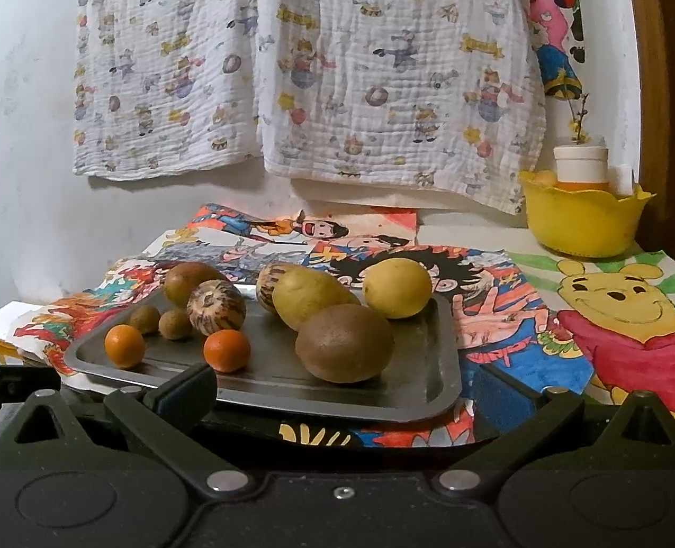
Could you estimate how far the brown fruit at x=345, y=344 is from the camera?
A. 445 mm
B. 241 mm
B
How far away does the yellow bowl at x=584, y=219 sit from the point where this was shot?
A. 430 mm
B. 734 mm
A
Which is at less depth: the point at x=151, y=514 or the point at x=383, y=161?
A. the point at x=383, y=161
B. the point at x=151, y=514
B
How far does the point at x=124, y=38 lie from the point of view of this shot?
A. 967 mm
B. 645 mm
B
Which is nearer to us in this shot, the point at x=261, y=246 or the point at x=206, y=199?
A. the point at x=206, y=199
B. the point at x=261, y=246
B
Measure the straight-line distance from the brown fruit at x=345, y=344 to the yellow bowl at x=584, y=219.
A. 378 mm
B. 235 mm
A
